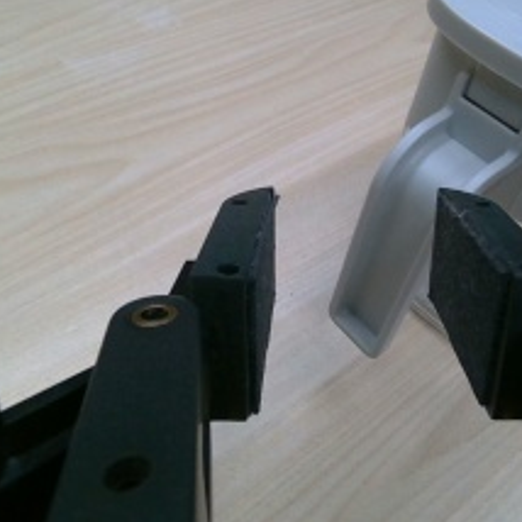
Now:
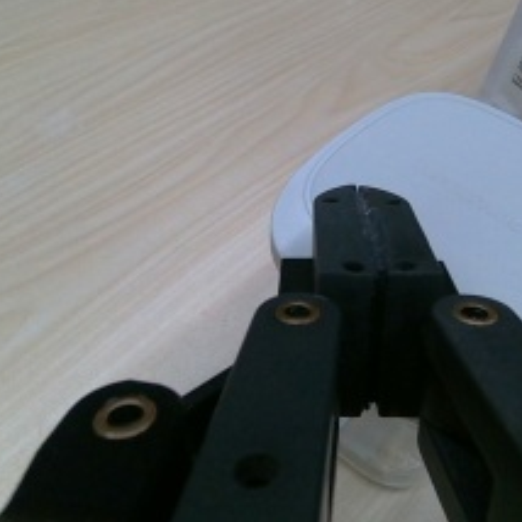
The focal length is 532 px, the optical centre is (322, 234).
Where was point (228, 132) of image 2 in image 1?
[319, 44]
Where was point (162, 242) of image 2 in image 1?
[254, 123]
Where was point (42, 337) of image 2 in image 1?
[138, 184]
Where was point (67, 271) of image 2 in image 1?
[163, 135]
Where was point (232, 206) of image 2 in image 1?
[323, 102]
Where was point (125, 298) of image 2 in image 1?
[218, 163]
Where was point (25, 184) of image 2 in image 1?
[126, 61]
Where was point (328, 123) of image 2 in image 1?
[415, 47]
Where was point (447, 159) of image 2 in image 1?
out of view
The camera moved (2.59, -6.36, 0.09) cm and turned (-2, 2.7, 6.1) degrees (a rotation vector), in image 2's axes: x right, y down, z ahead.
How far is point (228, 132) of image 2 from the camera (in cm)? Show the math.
Same point in image 1: (319, 44)
Lens distortion: small
Without the rotation = (319, 44) rotated by (2, -2.7, -6.1) degrees = (272, 25)
Disparity in y = 25 - 132 = -107 px
Pixels from centre = 25 - 234 = -209 px
Depth = (focal length * move down - pixels from centre * move ahead) / disparity = (532 * (-6.36) - (-209) * 0.09) / (-107) = (-3383.52 - (-18.81)) / (-107) = -3364.71 / (-107) = 31.4 cm
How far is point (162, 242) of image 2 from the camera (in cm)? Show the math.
Same point in image 1: (254, 123)
Lens distortion: small
Without the rotation = (254, 123) rotated by (2, -2.7, -6.1) degrees = (215, 112)
Disparity in y = 112 - 242 = -130 px
Pixels from centre = 112 - 234 = -122 px
Depth = (focal length * move down - pixels from centre * move ahead) / disparity = (532 * (-6.36) - (-122) * 0.09) / (-130) = (-3383.52 - (-10.98)) / (-130) = -3372.54 / (-130) = 25.9 cm
